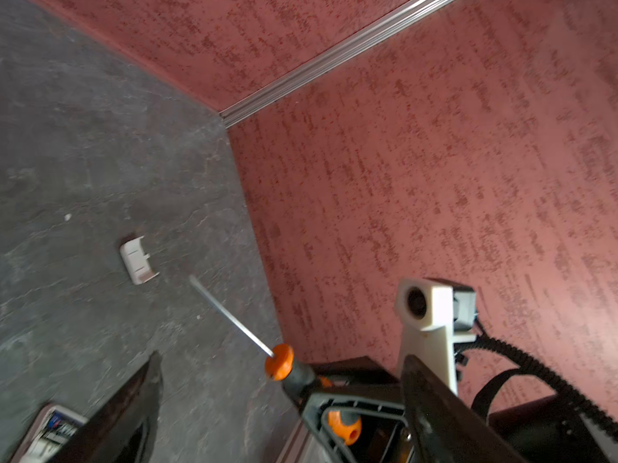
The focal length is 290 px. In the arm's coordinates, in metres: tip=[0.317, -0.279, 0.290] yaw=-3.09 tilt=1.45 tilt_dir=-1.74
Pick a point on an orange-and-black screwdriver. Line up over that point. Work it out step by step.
Orange-and-black screwdriver: pixel (286, 369)
Spot straight below the gripper: left of the image
Gap right in the image ≈ 0.070 m
Gap up in the image ≈ 0.031 m
Image right, in the arm's axes = (cos(yaw), sin(yaw)) = (cos(-3.09), sin(-3.09)) = (-0.999, -0.052)
Image up, in the arm's axes = (-sin(yaw), cos(yaw)) = (0.052, -0.999)
Move = gap right × image right + gap up × image up = 0.070 × (-0.999, -0.052) + 0.031 × (0.052, -0.999) = (-0.068, -0.035) m
Goal = tip + move = (0.317, -0.279) + (-0.068, -0.035) = (0.249, -0.314) m
Distance to move = √((-0.068)² + (-0.035)²) = 0.076 m
Lined up before moving (within 0.02 m)? 0.076 ≥ 0.02, so no
